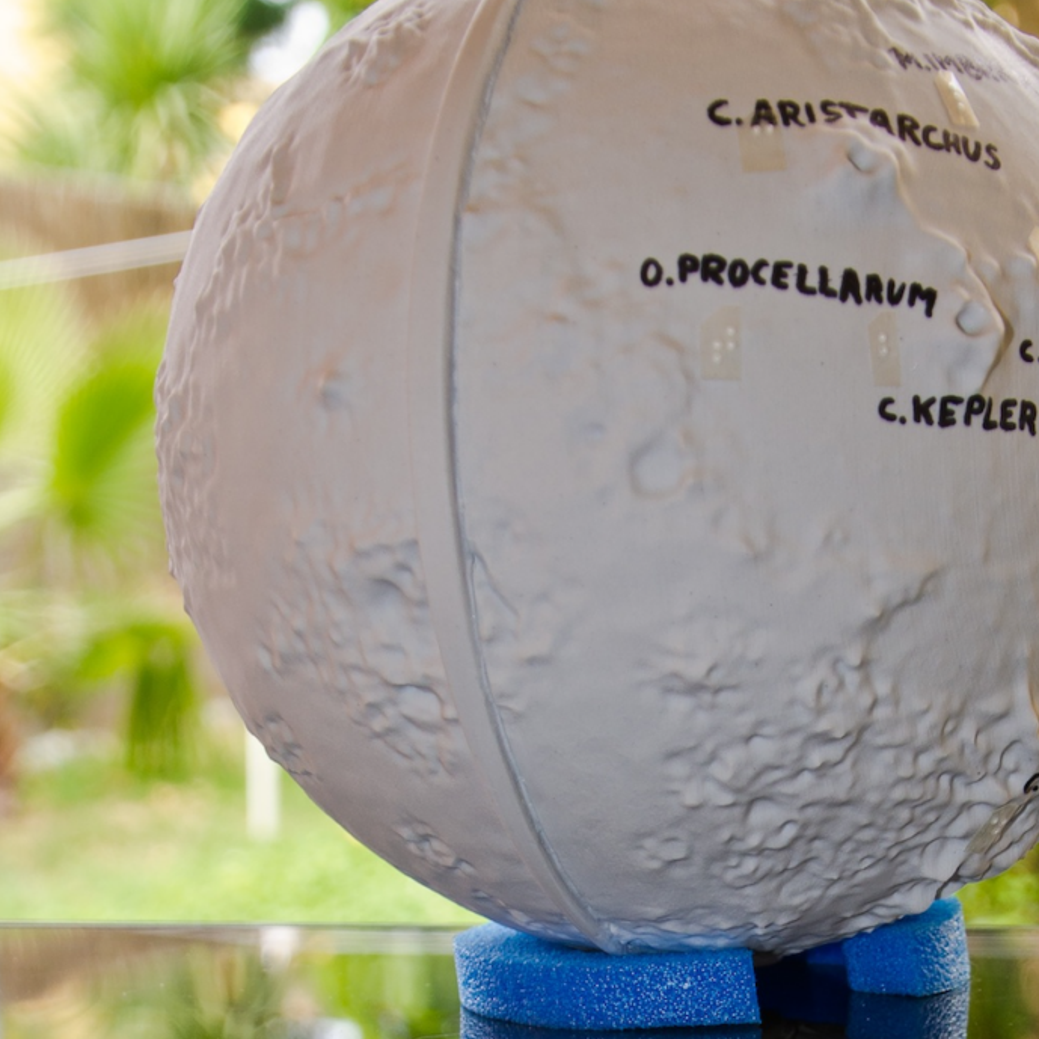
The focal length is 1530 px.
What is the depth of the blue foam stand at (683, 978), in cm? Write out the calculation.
Opposite edges: (459, 981), (967, 955)
True size ≈ 35.3 cm
Apparent size = sqrt((967 - 459)^2 + (981 - 955)^2) = 509 px
Distance from the camera = focal length * true size / apparent size = 1530 * 35.3 / 509 = 106.1 cm
